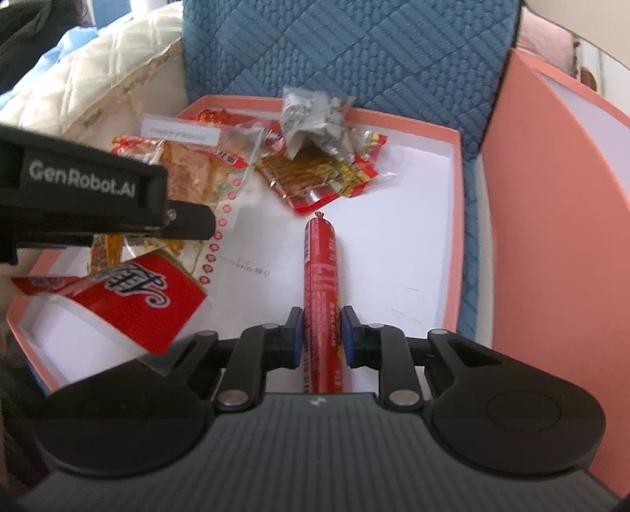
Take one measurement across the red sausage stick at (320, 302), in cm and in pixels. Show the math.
True span ~ 1.7 cm
Edges: (303, 303), (339, 301)
Span in pixels = sqrt((339 - 303)**2 + (303 - 301)**2) = 36 px
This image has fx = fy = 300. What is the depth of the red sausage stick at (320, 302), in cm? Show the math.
Distance = focal length * true span / span in pixels = 300 * 1.7 / 36 = 14.2 cm
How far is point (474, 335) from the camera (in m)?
0.166
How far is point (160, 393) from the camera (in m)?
0.053
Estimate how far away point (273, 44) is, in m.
0.269
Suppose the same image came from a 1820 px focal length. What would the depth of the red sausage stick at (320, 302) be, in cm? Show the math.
Distance = focal length * true span / span in pixels = 1820 * 1.7 / 36 = 85.9 cm
